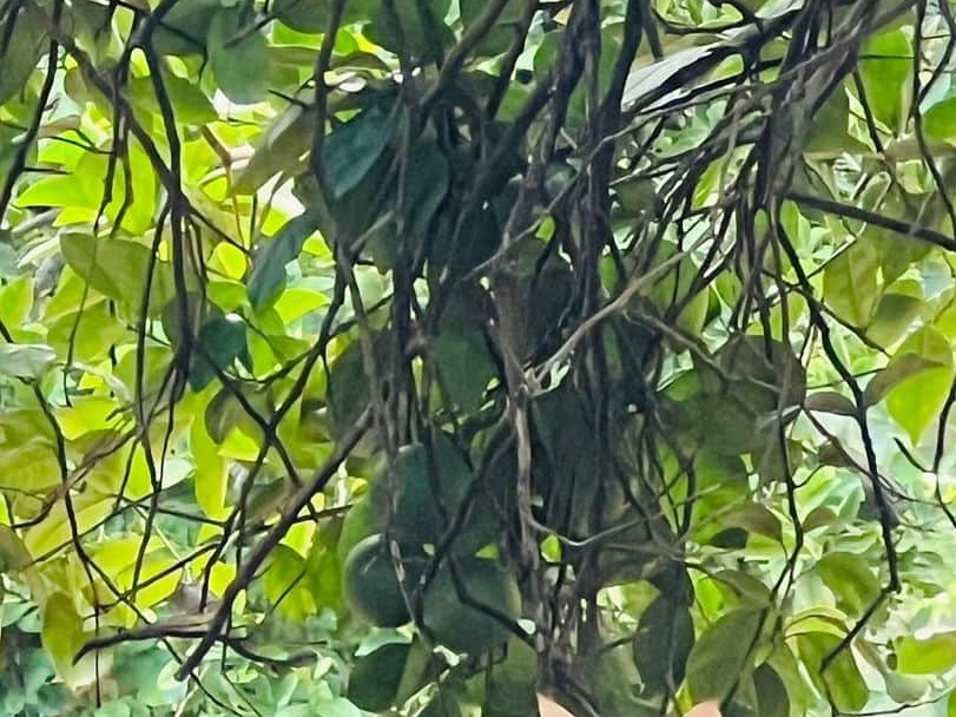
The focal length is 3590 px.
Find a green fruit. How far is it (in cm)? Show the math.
Pixel: (433, 497)
Edges: (386, 468), (496, 535)
Size in the image = sqrt((496 - 386)^2 + (535 - 468)^2) = 129 px
Actual size ≈ 7.7 cm
Distance from the camera = focal length * actual size / size in the image = 3590 * 7.7 / 129 = 214.3 cm
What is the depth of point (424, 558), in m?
2.15
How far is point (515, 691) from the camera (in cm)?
224.6
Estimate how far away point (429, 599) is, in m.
2.14
